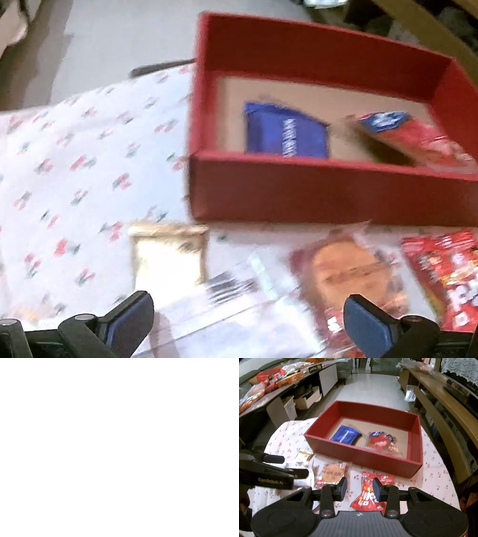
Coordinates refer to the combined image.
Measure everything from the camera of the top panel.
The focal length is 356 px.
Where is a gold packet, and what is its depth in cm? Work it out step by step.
Pixel: (168, 252)
Opposite edges: (132, 265), (206, 264)
Span in pixels = sqrt((206 - 132)^2 + (265 - 264)^2) = 74 px
Physical span ≈ 4.8 cm
Distance from the camera = focal length * physical span / span in pixels = 356 * 4.8 / 74 = 23.1 cm
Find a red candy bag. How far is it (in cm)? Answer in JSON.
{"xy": [456, 277], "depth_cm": 23.3}
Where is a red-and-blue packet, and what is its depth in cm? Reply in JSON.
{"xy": [418, 138], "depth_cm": 26.2}
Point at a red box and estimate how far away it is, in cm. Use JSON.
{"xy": [346, 191], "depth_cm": 22.6}
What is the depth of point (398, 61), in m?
0.336
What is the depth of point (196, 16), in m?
0.986
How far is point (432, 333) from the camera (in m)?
0.088
